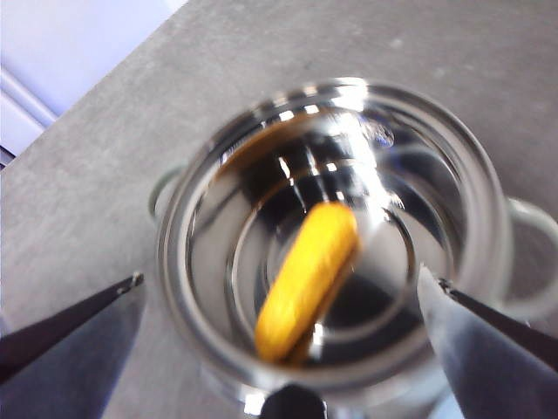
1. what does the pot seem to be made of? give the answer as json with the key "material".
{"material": "metal"}
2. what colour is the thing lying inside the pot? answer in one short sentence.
it's a yellow-orange colour.
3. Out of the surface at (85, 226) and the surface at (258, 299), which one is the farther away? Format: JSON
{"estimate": "surface at (85, 226)"}
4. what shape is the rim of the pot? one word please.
round
